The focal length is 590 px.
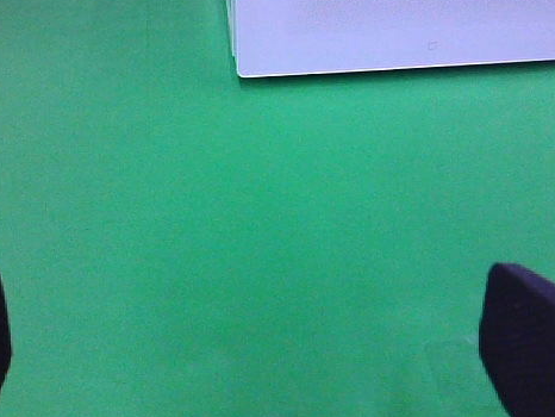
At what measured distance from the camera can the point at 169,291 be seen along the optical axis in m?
0.41

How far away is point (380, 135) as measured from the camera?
19.60 inches

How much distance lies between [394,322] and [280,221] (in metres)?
0.11

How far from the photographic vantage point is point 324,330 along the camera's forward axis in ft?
1.29

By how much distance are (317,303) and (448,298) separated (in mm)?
88

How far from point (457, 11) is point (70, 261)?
37.1 cm

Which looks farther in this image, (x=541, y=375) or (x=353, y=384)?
(x=353, y=384)

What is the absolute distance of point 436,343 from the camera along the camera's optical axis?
391 mm

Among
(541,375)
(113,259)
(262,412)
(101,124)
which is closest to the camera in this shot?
(541,375)

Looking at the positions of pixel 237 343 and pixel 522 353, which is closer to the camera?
pixel 522 353

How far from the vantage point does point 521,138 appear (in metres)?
0.50

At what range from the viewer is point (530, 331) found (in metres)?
0.11

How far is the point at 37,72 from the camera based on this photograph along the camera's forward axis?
0.54 metres

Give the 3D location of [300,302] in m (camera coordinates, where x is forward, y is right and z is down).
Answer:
(0.405, 0.015, 0.062)

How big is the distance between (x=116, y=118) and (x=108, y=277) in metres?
0.16

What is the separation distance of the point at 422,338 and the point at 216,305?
0.14m

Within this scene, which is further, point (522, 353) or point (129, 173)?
point (129, 173)

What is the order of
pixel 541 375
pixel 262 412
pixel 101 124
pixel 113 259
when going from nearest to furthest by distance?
pixel 541 375 < pixel 262 412 < pixel 113 259 < pixel 101 124

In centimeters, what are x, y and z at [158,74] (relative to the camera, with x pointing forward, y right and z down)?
(53.6, -11.1, -12.5)

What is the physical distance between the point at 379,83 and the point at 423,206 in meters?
0.14

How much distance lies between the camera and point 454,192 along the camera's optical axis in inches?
18.28

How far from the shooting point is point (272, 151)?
1.586 ft

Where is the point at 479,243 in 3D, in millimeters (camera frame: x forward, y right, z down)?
(437, 145, 24)
